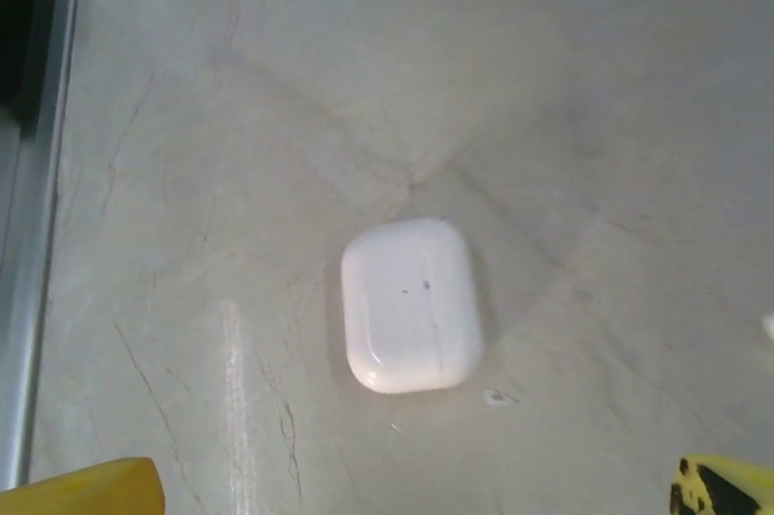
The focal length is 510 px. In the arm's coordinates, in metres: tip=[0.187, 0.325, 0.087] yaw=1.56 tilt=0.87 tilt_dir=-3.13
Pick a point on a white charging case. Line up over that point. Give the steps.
White charging case: at (409, 307)
Spot straight below the gripper: (424, 496)
Gap right in the picture ≈ -0.003 m
Gap up in the picture ≈ 0.055 m
Picture right, in the arm's axes = (cos(yaw), sin(yaw)) = (cos(1.56), sin(1.56)) = (0.011, 1.000)
Picture up, in the arm's axes = (-sin(yaw), cos(yaw)) = (-1.000, 0.011)
Move = gap right × picture right + gap up × picture up = -0.003 × (0.011, 1.000) + 0.055 × (-1.000, 0.011) = (-0.055, -0.002) m
Target = tip + move = (0.187, 0.325) + (-0.055, -0.002) = (0.132, 0.323) m
Distance to move = √((-0.055)² + (-0.002)²) = 0.055 m
Lined up before moving (within 0.02 m)? 0.055 ≥ 0.02, so no
